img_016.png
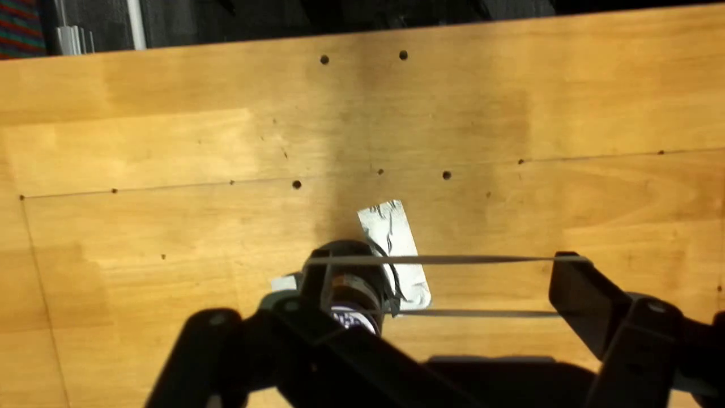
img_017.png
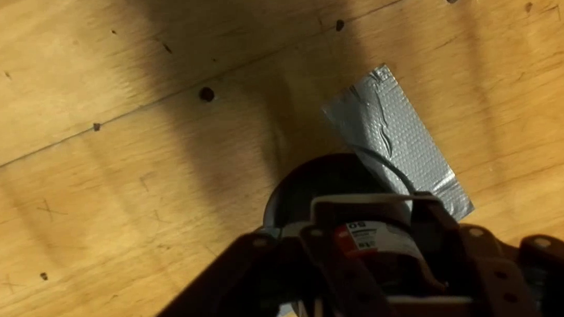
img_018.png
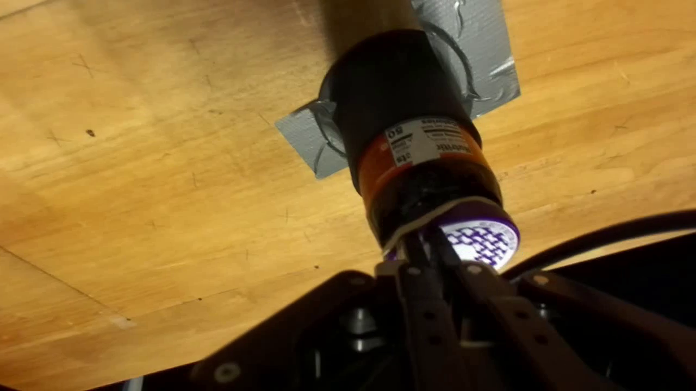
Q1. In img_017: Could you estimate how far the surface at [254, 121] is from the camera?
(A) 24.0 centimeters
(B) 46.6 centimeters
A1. A

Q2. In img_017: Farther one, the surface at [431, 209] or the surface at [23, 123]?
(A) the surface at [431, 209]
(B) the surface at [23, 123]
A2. B

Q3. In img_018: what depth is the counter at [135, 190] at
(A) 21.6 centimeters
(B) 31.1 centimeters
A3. B

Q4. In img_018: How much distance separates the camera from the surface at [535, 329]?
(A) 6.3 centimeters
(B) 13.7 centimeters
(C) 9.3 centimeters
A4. C

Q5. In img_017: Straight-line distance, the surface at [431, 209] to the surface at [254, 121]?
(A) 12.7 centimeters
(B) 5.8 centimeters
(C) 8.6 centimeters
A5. A

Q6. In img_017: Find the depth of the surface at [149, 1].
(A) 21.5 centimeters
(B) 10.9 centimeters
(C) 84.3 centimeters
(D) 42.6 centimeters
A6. A

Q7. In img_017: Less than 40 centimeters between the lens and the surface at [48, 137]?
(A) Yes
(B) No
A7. A

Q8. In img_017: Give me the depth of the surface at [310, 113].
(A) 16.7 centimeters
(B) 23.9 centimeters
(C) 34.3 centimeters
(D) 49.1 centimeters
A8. B

